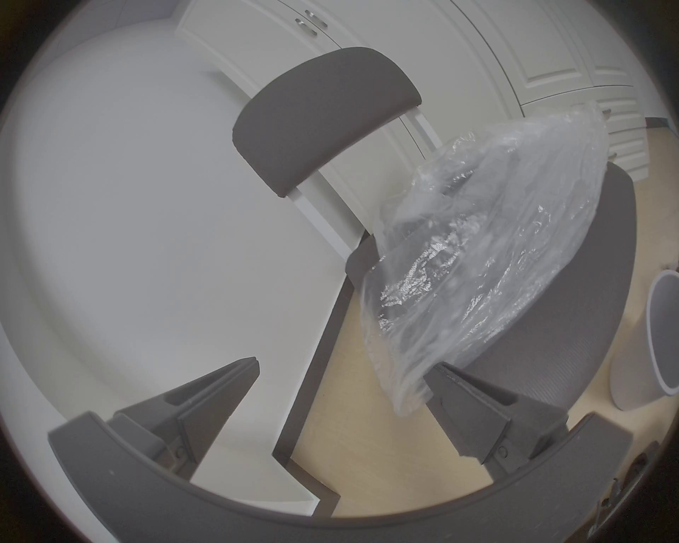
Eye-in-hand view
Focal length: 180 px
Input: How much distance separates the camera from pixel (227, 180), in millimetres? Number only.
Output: 651
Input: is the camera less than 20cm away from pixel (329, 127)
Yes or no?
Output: No
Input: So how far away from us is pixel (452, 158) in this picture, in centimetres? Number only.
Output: 19.0
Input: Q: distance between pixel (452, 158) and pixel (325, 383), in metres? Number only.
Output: 0.847
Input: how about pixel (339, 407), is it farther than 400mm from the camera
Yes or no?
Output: Yes
